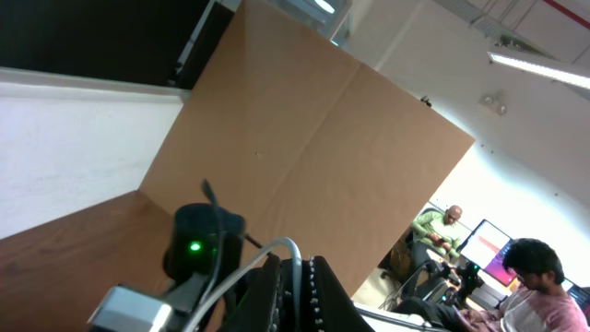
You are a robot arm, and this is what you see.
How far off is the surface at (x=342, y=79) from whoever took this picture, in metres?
0.908 metres
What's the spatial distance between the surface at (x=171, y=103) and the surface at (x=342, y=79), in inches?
21.0 inches
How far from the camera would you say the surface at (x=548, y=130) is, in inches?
129.7 inches
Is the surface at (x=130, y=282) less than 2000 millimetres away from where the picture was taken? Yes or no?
Yes
